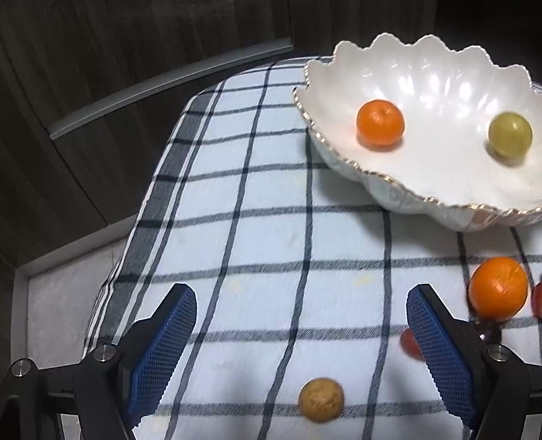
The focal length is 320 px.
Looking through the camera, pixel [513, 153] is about 24.1 cm away.
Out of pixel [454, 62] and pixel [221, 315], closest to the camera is pixel [221, 315].
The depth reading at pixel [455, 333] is 7.8 cm.
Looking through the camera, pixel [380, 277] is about 21.9 cm away.
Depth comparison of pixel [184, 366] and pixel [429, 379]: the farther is pixel [184, 366].
